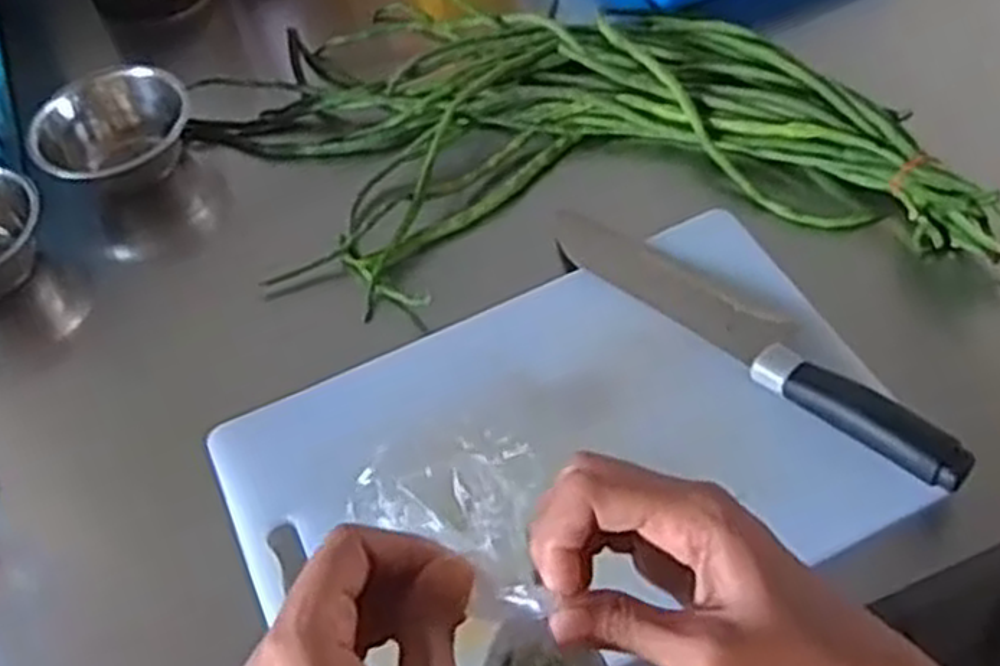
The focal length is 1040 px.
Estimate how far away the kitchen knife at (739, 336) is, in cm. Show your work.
Edge pixels: (558, 217), (968, 475)
Actual size parallel to the image plane ~ 27.6 cm
Size in the image = sqrt((968 - 558)**2 + (475 - 217)**2) = 484 px
Depth = focal length * actual size / size in the image = 1040 * 27.6 / 484 = 59.3 cm
